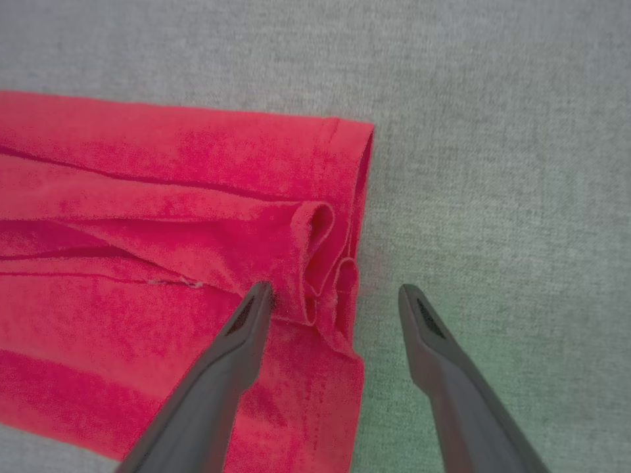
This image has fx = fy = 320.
Question: Point to the garment, then give the depth in m.
Answer: 75,198, 0.121 metres

Question: Pixel 570,420 vs pixel 315,31, which is nearer the lens?
Answer: Pixel 570,420.

